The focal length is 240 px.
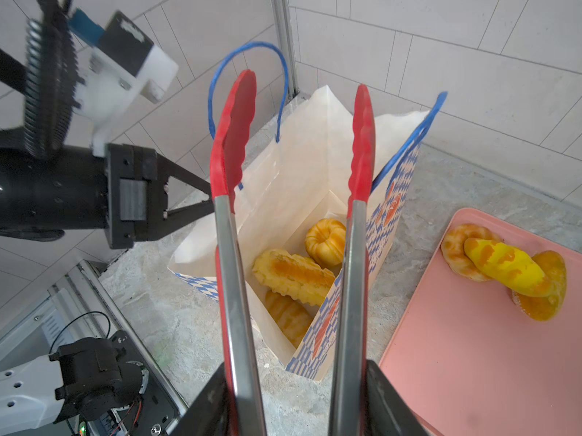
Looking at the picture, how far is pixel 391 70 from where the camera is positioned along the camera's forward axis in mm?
580

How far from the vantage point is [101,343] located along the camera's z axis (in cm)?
35.5

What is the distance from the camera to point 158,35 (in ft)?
1.686

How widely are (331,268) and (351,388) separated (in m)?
0.383

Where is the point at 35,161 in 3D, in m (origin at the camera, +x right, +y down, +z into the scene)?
(-0.154, -0.032, 0.155)

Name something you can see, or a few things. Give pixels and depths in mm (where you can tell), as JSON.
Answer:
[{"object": "striped roll", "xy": [288, 317], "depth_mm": 381}, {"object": "ring doughnut", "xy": [325, 242]}, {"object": "long ridged pastry", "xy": [292, 275], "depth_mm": 366}, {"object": "pink tray", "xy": [489, 359], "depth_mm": 362}]

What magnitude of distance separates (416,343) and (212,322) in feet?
1.203

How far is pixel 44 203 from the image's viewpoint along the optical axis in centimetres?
15.8

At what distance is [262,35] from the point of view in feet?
2.219

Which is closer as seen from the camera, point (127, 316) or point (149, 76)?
point (149, 76)

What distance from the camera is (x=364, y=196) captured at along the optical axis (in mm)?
99

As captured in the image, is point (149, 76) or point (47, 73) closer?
point (47, 73)

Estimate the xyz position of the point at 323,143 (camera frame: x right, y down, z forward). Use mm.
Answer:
(50, -103, 379)

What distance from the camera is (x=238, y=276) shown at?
3.40 inches

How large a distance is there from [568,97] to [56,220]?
68.2 cm

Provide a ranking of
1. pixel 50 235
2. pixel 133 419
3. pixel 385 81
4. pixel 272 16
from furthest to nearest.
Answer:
pixel 272 16 → pixel 385 81 → pixel 133 419 → pixel 50 235

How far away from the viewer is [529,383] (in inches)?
13.36

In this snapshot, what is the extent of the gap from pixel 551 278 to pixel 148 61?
0.571 metres
